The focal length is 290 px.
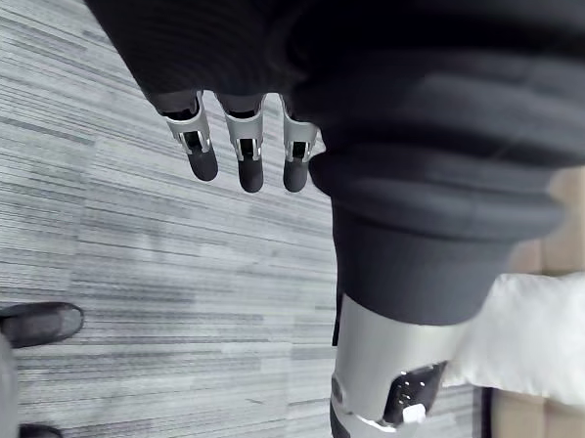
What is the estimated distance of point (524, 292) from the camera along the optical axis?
903mm

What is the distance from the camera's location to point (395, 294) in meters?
0.065

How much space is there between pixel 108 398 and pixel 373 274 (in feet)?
2.079

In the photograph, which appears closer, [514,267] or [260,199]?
[260,199]

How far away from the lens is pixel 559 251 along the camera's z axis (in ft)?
3.186

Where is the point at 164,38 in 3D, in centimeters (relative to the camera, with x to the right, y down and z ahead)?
(-2.9, -4.1, 7.1)

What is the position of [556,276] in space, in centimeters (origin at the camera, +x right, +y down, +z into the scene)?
(89.7, 19.5, 96.5)

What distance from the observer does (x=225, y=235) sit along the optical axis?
0.636m

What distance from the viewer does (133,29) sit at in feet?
0.230

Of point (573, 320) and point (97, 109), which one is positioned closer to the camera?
point (97, 109)

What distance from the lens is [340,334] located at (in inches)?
3.20

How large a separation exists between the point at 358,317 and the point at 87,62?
685 mm

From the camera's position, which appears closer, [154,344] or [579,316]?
[154,344]

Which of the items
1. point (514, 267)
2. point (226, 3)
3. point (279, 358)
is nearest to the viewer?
point (226, 3)

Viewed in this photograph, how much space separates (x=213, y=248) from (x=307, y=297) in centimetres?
26.0

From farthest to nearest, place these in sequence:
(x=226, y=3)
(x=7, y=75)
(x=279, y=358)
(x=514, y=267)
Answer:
(x=514, y=267) → (x=279, y=358) → (x=7, y=75) → (x=226, y=3)

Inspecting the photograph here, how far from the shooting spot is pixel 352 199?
0.061 meters

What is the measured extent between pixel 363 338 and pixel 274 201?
637 millimetres

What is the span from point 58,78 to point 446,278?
0.686 meters

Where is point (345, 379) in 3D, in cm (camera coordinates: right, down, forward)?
(1.5, 4.5, 8.2)

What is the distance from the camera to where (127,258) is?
21.58 inches

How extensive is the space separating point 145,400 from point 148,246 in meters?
0.276

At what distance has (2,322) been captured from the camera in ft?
1.497
